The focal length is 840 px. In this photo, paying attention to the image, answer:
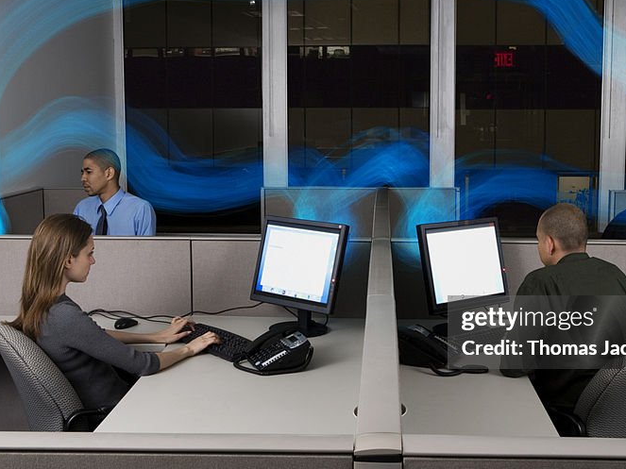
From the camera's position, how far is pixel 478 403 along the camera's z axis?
2155 millimetres

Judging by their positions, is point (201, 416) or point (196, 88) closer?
point (201, 416)

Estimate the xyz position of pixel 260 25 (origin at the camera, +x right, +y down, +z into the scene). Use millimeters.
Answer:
(-419, -1661, 6716)

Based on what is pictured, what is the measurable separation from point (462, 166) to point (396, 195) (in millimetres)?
1756

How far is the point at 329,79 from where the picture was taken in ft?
22.1

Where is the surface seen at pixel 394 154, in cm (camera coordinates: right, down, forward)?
(65, -64, 673)

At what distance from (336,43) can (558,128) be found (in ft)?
6.19

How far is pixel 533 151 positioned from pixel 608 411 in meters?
4.74

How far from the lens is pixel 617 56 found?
255 inches

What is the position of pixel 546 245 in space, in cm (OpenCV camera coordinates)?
(70, 3, 251)

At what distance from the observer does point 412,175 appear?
6723mm

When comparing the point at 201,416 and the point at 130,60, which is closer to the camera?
the point at 201,416

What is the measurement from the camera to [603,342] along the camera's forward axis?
2313mm

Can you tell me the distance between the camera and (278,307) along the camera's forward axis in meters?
3.01

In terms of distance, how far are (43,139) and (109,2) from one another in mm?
1814

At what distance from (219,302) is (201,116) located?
4046 millimetres

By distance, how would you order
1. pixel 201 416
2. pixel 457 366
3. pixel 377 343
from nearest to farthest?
pixel 377 343 → pixel 201 416 → pixel 457 366

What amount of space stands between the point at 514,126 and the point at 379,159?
1.10 meters

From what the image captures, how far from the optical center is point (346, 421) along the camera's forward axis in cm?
199

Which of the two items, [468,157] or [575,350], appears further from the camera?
[468,157]

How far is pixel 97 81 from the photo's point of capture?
6523 mm

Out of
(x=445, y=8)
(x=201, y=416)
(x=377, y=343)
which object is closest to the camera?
(x=377, y=343)

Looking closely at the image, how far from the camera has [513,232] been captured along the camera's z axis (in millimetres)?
6635
